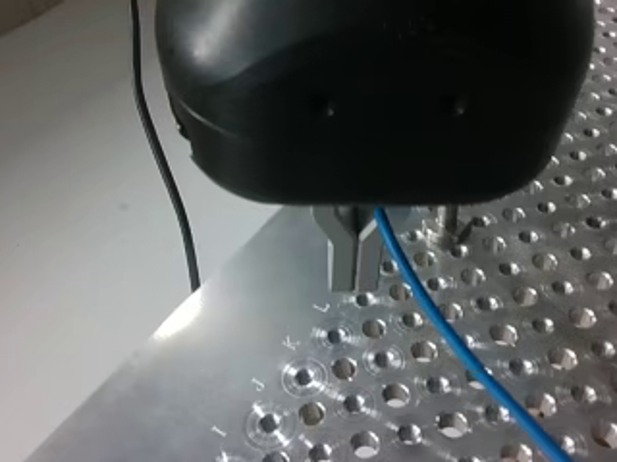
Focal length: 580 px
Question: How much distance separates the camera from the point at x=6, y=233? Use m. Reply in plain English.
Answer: 1.36 m.

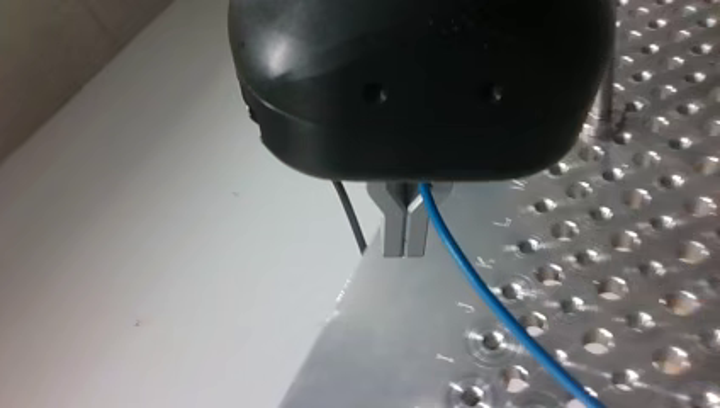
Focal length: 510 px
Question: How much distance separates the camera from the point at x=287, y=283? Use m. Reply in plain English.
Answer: 1.11 m.

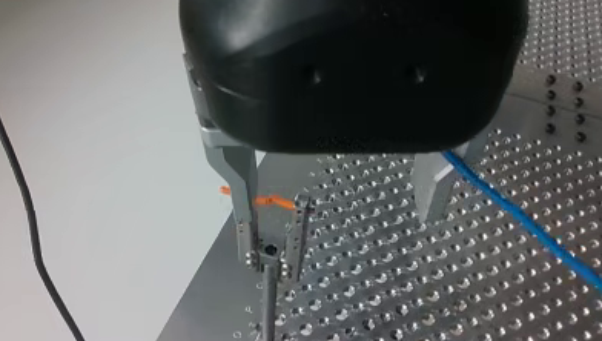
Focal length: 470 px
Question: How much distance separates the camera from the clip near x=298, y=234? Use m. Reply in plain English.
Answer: 0.20 m.

